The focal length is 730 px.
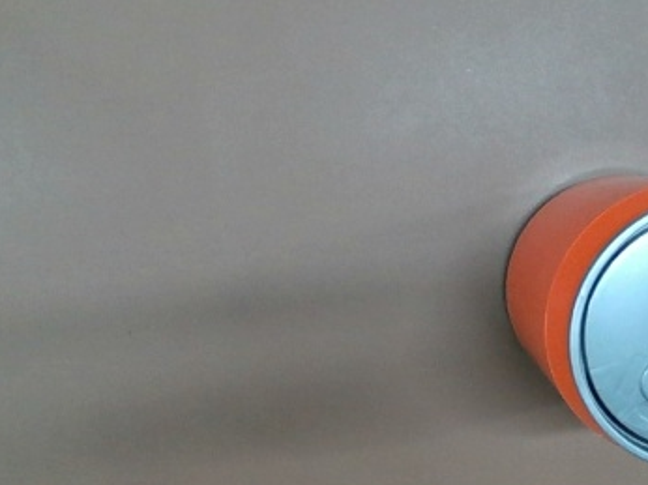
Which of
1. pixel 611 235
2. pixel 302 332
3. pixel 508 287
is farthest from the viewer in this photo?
pixel 302 332

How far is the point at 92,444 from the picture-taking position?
0.668m

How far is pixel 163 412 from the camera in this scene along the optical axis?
0.657 m

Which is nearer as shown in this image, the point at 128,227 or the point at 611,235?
the point at 611,235

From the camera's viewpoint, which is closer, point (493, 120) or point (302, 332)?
point (493, 120)

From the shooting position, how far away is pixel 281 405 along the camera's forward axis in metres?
0.643

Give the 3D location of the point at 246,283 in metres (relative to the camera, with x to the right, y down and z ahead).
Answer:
(-0.067, 0.037, 0.636)

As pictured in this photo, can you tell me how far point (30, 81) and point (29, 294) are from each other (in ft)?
0.604

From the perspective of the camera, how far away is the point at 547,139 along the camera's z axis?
59.2 cm

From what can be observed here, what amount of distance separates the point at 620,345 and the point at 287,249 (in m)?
0.299

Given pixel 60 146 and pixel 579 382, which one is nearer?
pixel 579 382

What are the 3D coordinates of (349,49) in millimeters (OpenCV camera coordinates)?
(22, -156, 604)

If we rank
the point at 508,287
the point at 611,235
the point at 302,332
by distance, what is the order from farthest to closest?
the point at 302,332 > the point at 508,287 > the point at 611,235

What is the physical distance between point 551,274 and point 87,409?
17.09 inches

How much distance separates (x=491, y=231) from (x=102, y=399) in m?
0.379

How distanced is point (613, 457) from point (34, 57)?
606 millimetres

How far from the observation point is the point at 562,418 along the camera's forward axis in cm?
61.5

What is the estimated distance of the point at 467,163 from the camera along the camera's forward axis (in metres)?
0.603

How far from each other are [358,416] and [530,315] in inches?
8.00

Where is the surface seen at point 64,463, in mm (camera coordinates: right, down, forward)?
(-240, 205, 673)

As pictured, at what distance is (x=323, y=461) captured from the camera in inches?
25.37

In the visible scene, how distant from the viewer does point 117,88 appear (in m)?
0.631

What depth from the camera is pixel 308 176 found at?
620 mm
